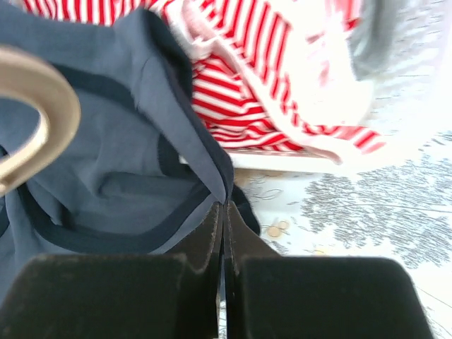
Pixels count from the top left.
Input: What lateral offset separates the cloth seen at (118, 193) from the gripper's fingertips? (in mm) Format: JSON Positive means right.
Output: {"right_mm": -92}
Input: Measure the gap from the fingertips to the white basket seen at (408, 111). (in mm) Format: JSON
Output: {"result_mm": 144}
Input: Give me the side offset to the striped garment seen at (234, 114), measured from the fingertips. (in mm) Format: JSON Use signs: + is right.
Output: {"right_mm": 7}
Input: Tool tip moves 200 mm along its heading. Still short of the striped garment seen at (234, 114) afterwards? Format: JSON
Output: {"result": false}
